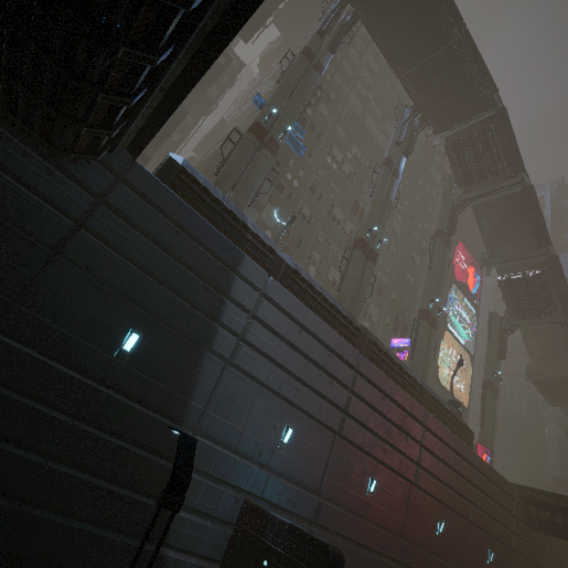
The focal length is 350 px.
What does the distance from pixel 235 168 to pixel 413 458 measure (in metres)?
17.0

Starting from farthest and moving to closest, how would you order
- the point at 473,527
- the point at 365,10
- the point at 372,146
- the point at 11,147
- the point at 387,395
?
the point at 372,146 > the point at 365,10 > the point at 473,527 > the point at 387,395 > the point at 11,147

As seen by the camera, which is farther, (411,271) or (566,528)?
(411,271)

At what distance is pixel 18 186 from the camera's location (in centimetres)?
825

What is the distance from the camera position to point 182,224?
11125 mm

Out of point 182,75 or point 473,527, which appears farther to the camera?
point 473,527

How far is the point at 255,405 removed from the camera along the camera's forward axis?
12201 mm

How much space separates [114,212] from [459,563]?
23534 millimetres

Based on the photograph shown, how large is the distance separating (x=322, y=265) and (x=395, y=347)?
1132 centimetres

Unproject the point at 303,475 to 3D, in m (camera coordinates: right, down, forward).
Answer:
(0.69, 7.03, 13.15)

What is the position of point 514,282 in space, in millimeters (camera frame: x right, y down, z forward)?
(21927, -150, 35248)

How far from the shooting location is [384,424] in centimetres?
1647

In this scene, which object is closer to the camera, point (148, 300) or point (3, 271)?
point (3, 271)

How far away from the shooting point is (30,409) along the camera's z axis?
7.80 m

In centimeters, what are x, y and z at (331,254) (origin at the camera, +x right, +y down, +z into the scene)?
(428, -278, 3289)

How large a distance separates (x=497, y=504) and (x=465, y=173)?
25.7m

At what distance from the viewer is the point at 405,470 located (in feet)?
55.7

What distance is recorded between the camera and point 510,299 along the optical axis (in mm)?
36033

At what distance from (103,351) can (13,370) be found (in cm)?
199

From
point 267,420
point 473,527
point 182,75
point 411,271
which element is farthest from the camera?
point 411,271

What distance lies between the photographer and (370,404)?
633 inches

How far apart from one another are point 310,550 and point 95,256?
9259mm

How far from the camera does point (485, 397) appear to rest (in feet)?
115
